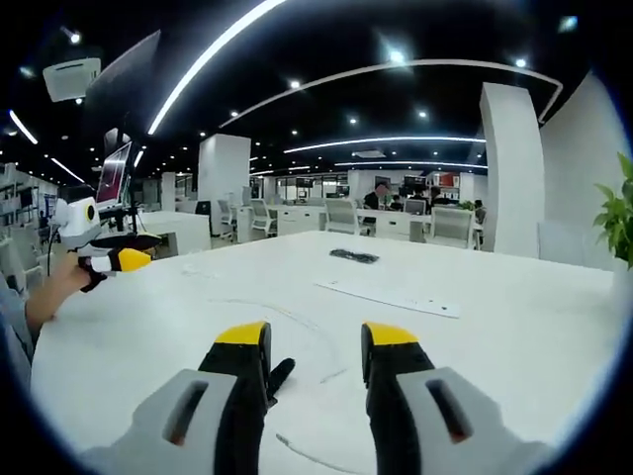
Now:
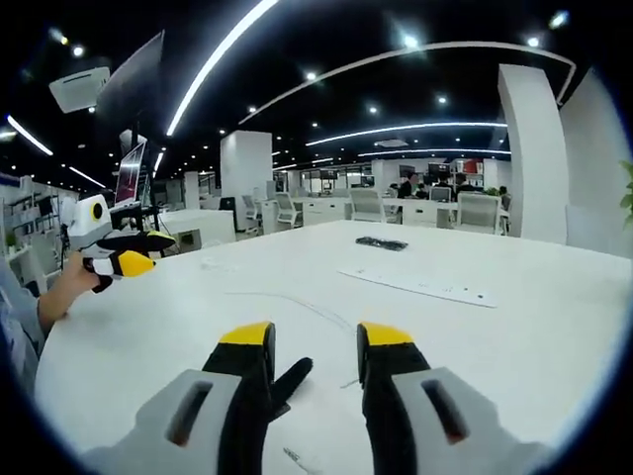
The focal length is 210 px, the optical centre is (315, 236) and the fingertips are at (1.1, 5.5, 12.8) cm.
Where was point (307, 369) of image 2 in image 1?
[289, 368]
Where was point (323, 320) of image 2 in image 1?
[301, 326]
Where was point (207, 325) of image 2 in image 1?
[190, 330]
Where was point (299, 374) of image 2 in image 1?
[283, 373]
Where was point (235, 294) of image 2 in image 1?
[218, 301]
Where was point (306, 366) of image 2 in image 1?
[289, 365]
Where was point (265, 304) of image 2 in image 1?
[245, 311]
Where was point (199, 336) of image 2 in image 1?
[183, 340]
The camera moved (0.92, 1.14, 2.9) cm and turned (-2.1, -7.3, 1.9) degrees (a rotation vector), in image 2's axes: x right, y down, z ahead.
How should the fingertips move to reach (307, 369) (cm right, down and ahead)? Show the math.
Same point in image 1: (289, 368)
Lens distortion: too large to triangulate
Depth by eye ≈ 15.5 cm
Right of the camera ≈ -0.7 cm
Down from the camera ≈ 11.6 cm
From the fingertips = (right, down, depth) - fingertips = (-0.7, 11.6, 15.5) - (1.1, 5.5, 12.8) = (-1.8, 6.1, 2.7) cm
If I closed now, would that point be between the fingertips? no
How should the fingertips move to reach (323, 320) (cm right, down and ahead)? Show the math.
Same point in image 1: (301, 326)
Lens distortion: small
With the camera's turn undone = (301, 326) rotated by (2.1, 7.3, -1.9) degrees = (331, 317)
Disparity in x = 331 - 323 = 8 px, too small to triangulate
Depth by eye ≈ 24.9 cm
Right of the camera ≈ 1.1 cm
Down from the camera ≈ 10.6 cm
From the fingertips = (right, down, depth) - fingertips = (1.1, 10.6, 24.9) - (1.1, 5.5, 12.8) = (0.0, 5.1, 12.1) cm
If I closed now, would that point be between the fingertips? no
